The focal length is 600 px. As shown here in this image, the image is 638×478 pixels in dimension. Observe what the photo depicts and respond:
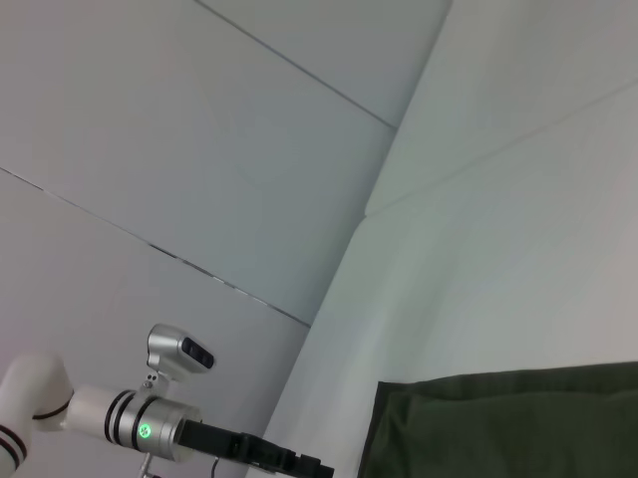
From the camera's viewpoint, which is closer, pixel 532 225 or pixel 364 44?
pixel 532 225

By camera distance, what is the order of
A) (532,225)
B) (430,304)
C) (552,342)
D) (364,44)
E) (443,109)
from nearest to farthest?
(552,342) < (532,225) < (430,304) < (443,109) < (364,44)

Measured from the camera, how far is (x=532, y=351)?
46.8cm

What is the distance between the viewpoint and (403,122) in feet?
3.660

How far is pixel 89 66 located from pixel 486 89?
2.053 ft

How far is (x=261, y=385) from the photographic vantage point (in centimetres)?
103.6

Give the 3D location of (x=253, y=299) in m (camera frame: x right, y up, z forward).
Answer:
(-0.123, -0.100, 1.045)

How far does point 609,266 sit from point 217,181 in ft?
2.379

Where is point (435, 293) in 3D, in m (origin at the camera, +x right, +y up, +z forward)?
(0.121, -0.057, 0.664)

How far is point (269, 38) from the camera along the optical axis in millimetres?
1089

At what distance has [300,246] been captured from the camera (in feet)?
3.539

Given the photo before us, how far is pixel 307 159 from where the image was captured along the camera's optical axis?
3.595 feet

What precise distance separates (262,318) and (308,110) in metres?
0.386

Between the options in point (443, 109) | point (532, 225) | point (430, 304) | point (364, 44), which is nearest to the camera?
point (532, 225)

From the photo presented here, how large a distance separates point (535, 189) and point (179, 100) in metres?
0.659

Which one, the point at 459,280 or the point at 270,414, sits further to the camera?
the point at 270,414

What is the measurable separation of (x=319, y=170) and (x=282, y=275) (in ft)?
0.668

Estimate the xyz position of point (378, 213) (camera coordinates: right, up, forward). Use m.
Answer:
(0.088, 0.046, 0.987)

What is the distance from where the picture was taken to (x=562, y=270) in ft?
1.593

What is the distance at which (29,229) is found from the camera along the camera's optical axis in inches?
36.93

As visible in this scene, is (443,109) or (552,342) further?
(443,109)

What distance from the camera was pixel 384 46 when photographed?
3.826ft

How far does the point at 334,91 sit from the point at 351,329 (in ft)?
1.621
